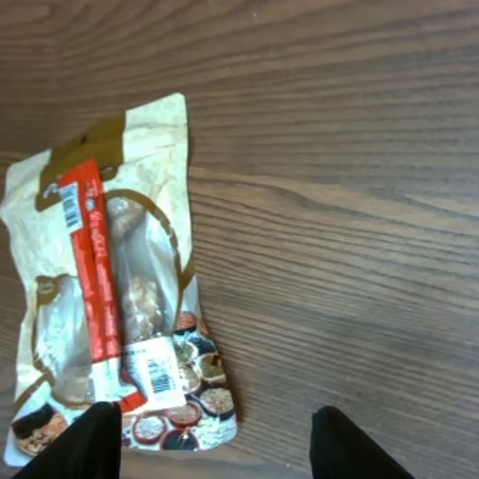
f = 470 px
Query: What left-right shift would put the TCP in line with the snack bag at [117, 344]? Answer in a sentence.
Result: That's 6.0 centimeters to the left.
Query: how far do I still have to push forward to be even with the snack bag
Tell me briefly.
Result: Approx. 15.0 centimeters.
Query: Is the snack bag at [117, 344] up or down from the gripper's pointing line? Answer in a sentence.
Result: You'd move down.
